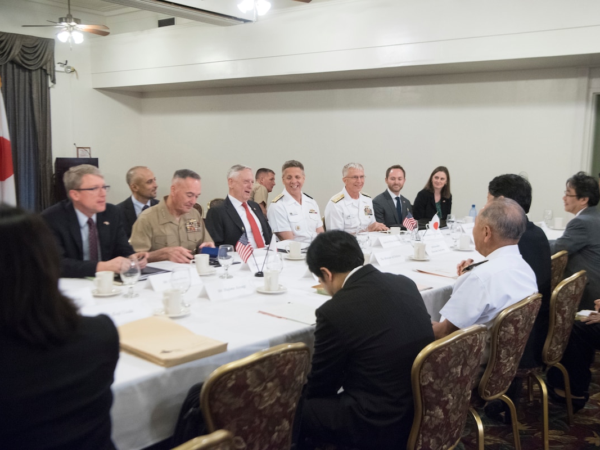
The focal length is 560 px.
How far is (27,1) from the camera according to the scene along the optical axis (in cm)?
894

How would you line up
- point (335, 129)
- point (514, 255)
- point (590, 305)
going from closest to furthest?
point (514, 255), point (590, 305), point (335, 129)

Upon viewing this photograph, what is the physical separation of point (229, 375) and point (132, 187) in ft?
13.4

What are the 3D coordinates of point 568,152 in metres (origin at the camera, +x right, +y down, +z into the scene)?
(3.25, -0.88, 6.68)

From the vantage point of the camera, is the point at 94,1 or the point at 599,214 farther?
the point at 94,1

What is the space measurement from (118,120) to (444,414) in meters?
9.89

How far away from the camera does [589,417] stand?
3.40 meters

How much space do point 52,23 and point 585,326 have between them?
9.15 metres

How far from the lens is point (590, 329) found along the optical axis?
338 centimetres

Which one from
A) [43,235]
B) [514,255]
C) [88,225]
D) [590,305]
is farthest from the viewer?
[590,305]

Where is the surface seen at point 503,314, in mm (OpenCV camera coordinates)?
(853, 376, 2315)

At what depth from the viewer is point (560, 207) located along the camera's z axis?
6.80 m

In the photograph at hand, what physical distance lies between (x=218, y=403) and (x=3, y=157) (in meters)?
7.52

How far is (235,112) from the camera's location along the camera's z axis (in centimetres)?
966

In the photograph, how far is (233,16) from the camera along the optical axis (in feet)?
21.5

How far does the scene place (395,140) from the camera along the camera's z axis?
7.96 meters

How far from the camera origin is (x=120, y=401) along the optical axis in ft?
5.67

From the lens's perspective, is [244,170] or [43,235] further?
[244,170]

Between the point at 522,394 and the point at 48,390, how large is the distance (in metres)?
3.36

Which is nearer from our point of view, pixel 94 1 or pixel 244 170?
pixel 244 170

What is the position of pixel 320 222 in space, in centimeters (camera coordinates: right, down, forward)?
(20, -3, 560)

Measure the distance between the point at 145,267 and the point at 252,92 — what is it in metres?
6.51

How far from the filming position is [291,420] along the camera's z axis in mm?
1875
